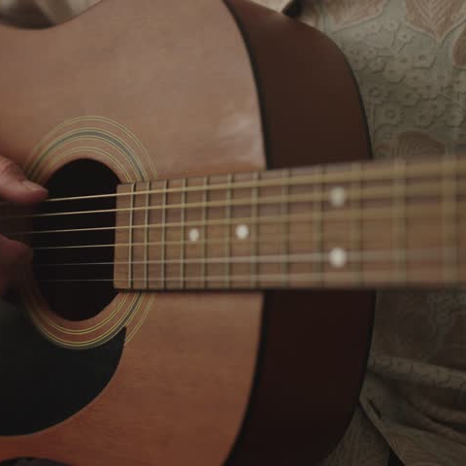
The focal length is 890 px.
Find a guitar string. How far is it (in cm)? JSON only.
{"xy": [314, 196], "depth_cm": 43.2}
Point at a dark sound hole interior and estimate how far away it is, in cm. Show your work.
Location: (78, 241)
Endpoints: (72, 318), (83, 159)
Size in the image = sqrt((83 - 72)^2 + (318 - 159)^2) = 159 px
Physical size ≈ 10.5 cm
Depth = focal length * physical size / size in the image = 890 * 10.5 / 159 = 58.8 cm
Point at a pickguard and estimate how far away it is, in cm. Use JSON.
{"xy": [24, 374], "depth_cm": 60.0}
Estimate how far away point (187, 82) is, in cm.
50.6
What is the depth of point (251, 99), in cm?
47.1
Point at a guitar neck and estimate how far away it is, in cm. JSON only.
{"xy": [366, 226], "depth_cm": 41.6}
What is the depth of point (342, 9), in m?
0.586
